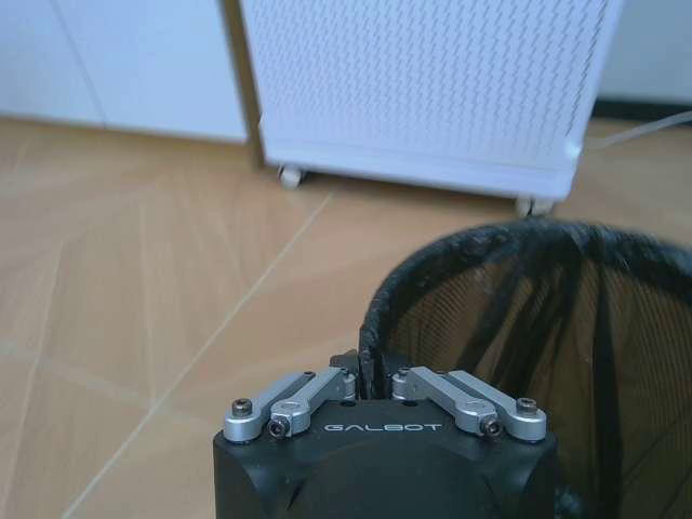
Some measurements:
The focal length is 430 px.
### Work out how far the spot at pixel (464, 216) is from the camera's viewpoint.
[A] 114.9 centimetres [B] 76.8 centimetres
B

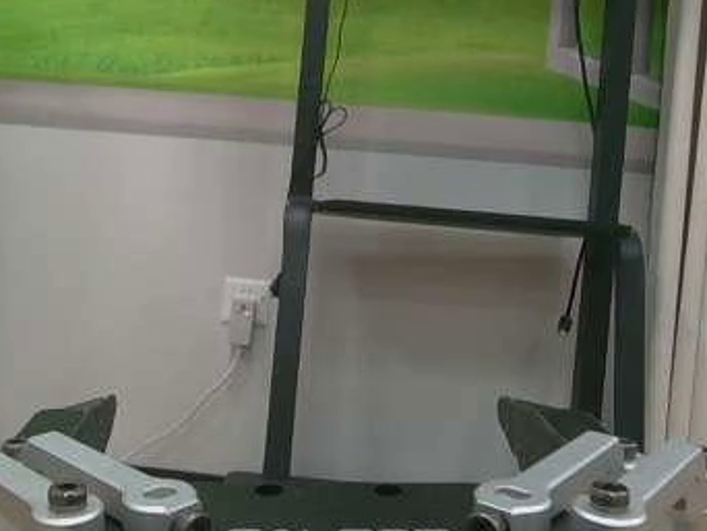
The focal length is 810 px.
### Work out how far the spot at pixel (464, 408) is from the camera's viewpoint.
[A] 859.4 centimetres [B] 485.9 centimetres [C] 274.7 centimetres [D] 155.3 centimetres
D

